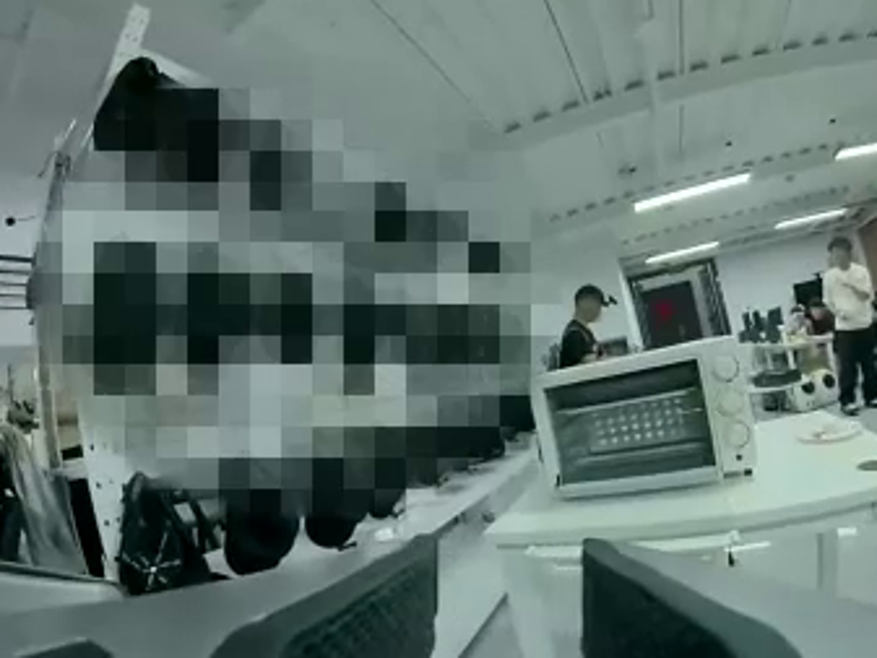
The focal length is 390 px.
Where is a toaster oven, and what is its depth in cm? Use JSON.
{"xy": [664, 417], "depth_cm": 72.0}
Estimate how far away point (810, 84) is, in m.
2.346
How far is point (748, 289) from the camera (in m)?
4.545
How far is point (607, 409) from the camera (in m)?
0.768
